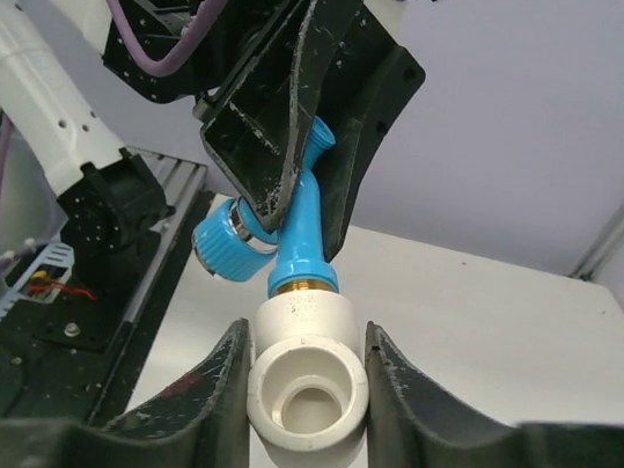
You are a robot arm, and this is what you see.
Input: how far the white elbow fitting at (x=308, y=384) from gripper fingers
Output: 22 mm
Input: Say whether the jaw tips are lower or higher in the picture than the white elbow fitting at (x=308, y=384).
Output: higher
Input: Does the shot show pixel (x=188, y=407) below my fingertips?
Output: yes
